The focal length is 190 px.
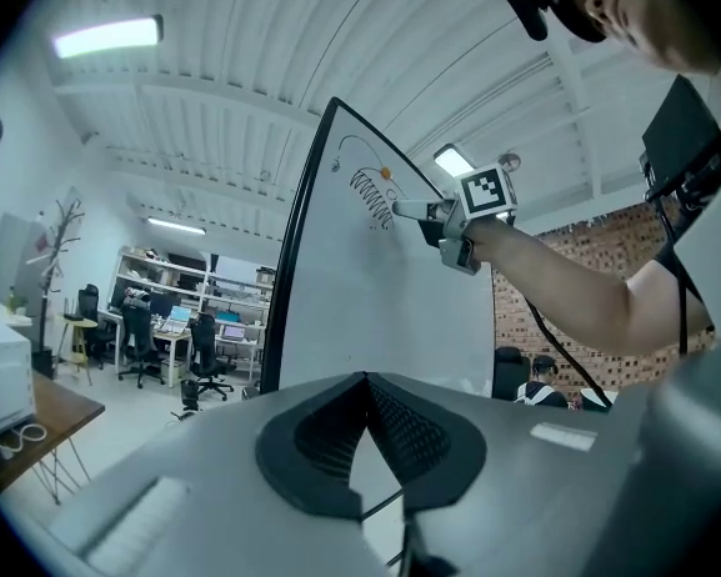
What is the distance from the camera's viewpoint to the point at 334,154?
30.2 centimetres

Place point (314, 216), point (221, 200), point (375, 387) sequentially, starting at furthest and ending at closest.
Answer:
point (221, 200), point (314, 216), point (375, 387)

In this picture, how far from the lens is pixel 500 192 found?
0.19 metres

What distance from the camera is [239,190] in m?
2.32

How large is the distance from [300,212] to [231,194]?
9.734 ft

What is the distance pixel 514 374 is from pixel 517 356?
0.684 ft

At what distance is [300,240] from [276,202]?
288.9cm

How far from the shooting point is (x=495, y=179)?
0.631 ft

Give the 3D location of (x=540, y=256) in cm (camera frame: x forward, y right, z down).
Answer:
(19.6, 24.5, -4.2)

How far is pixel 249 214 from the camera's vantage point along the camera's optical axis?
2.81m

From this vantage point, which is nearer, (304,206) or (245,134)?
(304,206)

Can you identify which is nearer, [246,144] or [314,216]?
[314,216]

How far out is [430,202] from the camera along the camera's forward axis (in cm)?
27.3

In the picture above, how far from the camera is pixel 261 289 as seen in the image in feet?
10.59

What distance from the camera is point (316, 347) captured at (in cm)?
26.2

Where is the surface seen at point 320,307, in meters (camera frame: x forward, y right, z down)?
(0.273, -0.059, 0.029)

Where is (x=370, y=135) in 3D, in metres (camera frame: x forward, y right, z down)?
(0.378, 0.022, -0.369)

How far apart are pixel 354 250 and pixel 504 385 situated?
2509 millimetres

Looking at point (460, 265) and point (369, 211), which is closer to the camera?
point (460, 265)

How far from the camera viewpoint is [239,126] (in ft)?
4.43

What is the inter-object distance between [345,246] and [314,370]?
0.656 ft

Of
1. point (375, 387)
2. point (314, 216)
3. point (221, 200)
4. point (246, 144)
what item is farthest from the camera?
point (221, 200)

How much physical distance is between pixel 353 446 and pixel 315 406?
40mm
